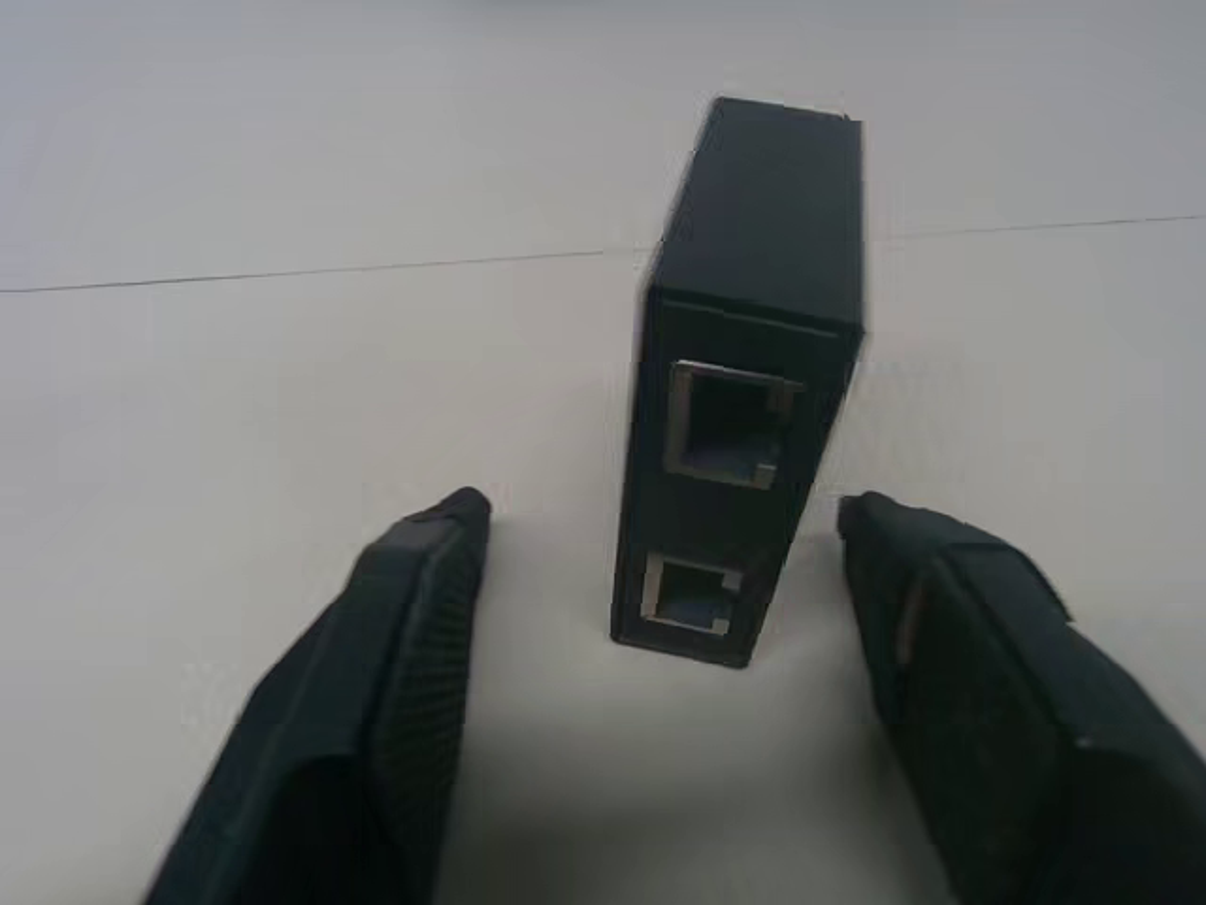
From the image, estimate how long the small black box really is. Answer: 7.3 cm
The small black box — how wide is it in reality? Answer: 2.0 cm
